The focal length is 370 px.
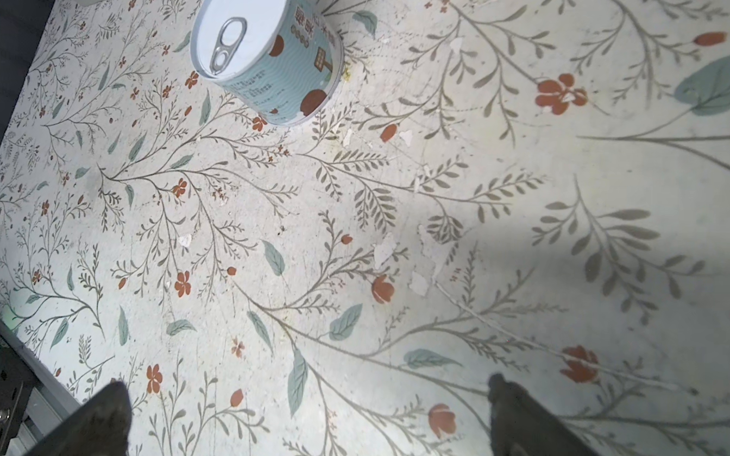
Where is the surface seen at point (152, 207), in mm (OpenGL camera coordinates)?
(-180, 17, -286)

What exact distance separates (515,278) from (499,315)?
1.6 centimetres

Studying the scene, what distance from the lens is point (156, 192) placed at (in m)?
0.288

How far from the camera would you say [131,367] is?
10.23 inches

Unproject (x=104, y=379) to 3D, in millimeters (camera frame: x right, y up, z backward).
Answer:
(-205, -111, -270)

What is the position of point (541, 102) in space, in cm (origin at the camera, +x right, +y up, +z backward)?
(7.8, 5.4, -17.4)

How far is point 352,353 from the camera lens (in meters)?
0.190

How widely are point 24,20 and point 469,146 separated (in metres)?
0.774

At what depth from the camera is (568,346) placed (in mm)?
155

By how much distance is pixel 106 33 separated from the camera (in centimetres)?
39.8

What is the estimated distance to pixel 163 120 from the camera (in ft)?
1.003

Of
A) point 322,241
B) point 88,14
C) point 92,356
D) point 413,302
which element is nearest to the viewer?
point 413,302

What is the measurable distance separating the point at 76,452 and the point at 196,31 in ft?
0.695

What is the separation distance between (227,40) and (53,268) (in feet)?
1.044

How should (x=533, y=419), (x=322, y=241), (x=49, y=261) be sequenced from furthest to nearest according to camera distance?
1. (x=49, y=261)
2. (x=322, y=241)
3. (x=533, y=419)

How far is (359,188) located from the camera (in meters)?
0.206

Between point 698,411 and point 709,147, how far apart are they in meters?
0.084

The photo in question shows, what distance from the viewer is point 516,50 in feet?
0.601

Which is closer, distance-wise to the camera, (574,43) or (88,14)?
(574,43)

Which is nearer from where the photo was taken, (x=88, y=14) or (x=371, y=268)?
(x=371, y=268)

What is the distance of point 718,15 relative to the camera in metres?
0.154

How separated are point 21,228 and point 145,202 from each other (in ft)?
0.838

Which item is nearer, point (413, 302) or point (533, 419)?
point (533, 419)
